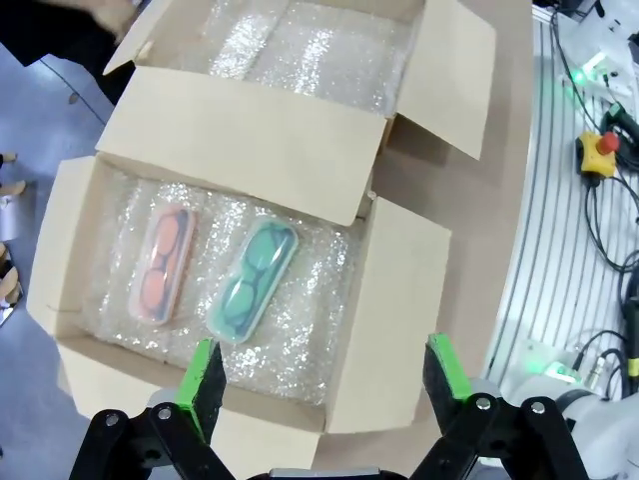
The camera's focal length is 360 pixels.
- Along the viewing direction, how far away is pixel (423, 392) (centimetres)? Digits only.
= 43.4
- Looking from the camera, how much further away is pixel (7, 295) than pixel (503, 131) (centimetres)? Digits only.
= 82.0
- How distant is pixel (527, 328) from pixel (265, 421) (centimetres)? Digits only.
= 49.1
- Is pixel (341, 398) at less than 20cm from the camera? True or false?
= false
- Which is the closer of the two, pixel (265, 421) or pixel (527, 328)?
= pixel (265, 421)
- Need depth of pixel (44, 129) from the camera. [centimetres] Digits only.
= 148.7
